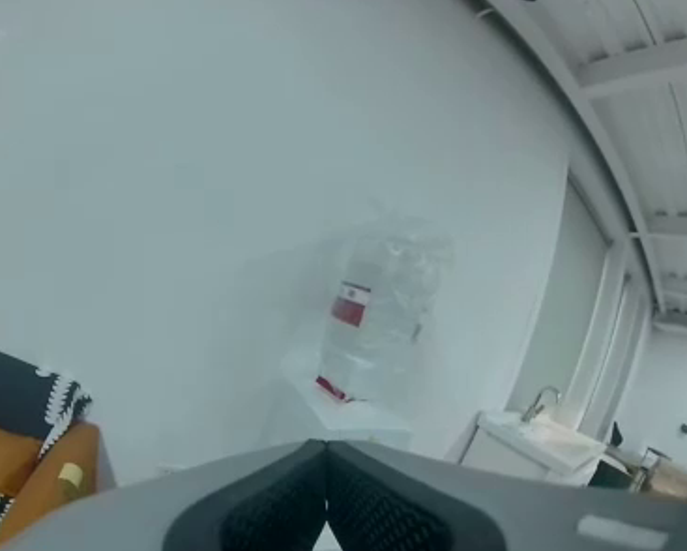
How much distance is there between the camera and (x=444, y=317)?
1.109 metres

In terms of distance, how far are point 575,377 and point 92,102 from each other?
12.629ft

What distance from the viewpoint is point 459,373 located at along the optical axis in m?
1.187

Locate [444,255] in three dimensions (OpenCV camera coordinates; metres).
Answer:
(0.279, -0.057, 0.765)

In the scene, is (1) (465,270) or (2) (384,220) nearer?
(2) (384,220)

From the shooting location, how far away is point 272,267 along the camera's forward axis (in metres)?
0.806

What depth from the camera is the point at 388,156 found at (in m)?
0.951

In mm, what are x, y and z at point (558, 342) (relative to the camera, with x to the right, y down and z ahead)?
(1750, 499, 1961)

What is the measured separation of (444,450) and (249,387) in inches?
40.70

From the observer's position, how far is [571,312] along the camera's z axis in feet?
6.696

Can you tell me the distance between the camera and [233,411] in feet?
2.543

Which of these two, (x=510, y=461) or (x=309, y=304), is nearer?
(x=309, y=304)

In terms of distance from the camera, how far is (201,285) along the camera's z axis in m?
0.725

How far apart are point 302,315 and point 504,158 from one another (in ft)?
3.936

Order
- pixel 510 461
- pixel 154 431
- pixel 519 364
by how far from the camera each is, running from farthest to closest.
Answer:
1. pixel 519 364
2. pixel 510 461
3. pixel 154 431

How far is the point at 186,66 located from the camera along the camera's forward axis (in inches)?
26.01

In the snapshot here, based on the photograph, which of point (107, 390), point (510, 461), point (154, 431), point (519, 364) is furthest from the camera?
point (519, 364)

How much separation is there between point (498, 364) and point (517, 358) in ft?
0.610

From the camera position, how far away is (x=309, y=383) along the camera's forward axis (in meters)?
0.764

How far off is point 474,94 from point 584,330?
2484mm

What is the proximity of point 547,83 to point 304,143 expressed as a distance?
180.6 cm

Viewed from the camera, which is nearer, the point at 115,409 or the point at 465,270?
the point at 115,409

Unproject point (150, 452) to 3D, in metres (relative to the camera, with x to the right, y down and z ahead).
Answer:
(-0.600, 0.544, 0.667)
